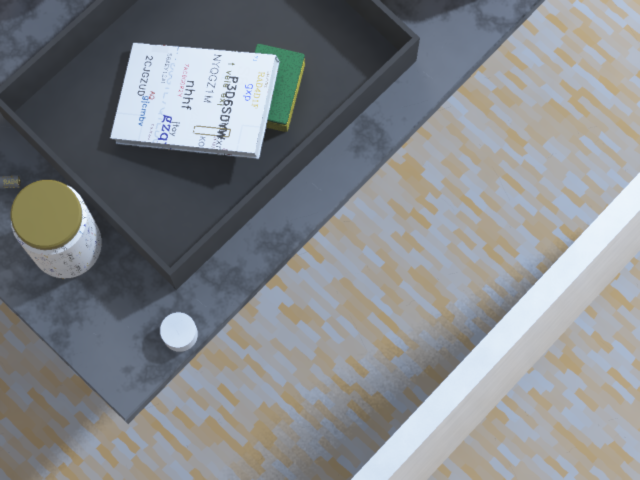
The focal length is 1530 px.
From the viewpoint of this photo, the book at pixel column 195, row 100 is 5.9 ft away.
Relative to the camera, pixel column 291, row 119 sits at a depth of 6.0 ft.
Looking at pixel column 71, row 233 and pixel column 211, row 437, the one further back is pixel column 211, row 437.
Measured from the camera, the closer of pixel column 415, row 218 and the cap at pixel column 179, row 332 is the cap at pixel column 179, row 332.
